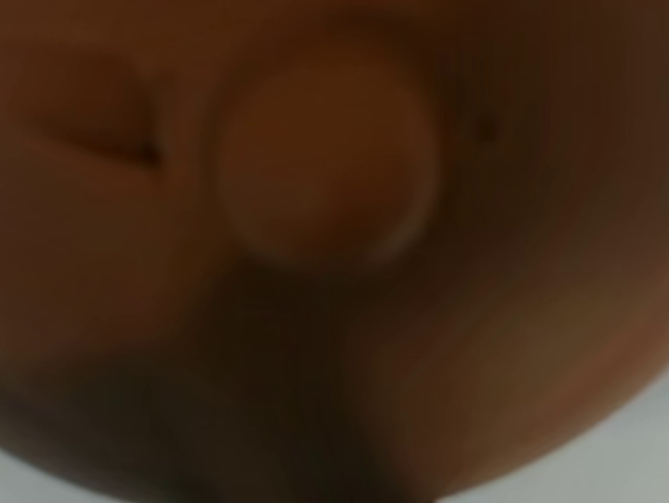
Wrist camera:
If I'm looking through this camera, how far away is point x=537, y=472?
A. 7.6cm
B. 35.7cm
C. 16.5cm
Answer: C.
depth of point x=493, y=468
A. 15.7cm
B. 28.6cm
Answer: A.
Tell me if point x=21, y=454 is nearer to the camera than 30cm.
A. Yes
B. No
Answer: A.
What's the distance from my viewpoint to point x=653, y=385?
A. 16.2cm
B. 28.3cm
Answer: A.
